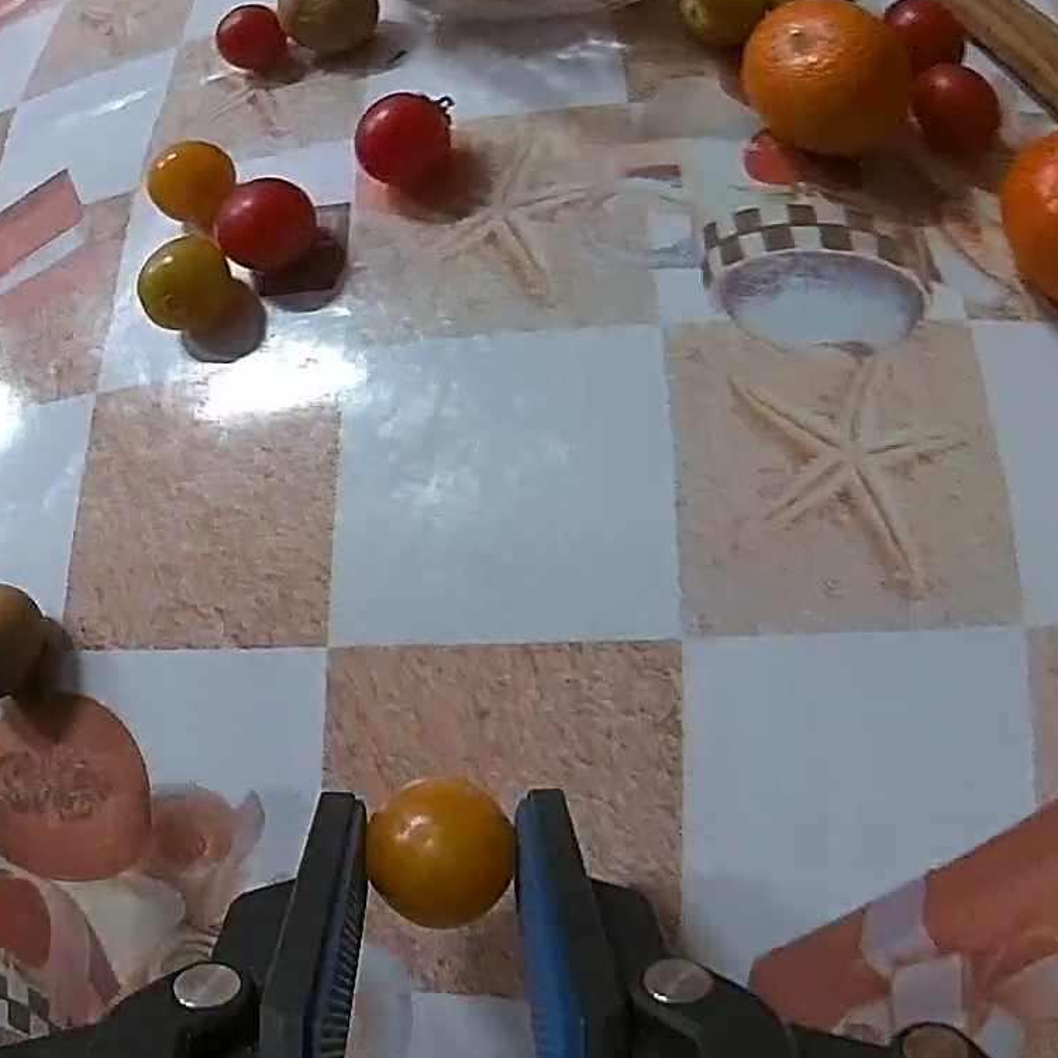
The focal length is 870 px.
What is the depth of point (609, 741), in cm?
14.7
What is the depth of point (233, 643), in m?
0.170
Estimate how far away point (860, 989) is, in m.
0.125
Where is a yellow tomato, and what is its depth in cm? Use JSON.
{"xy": [441, 850], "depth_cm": 11.2}
